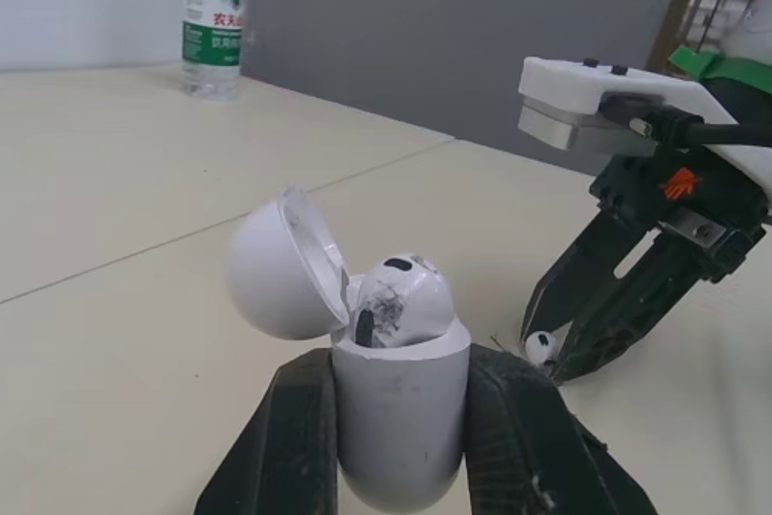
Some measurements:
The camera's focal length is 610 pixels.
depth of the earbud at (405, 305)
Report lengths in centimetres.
8.0 cm

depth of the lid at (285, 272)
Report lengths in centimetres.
8.1 cm

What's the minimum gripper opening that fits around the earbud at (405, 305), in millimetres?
13 mm

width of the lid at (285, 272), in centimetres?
1.6 cm

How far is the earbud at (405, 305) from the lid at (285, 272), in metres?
0.016 m

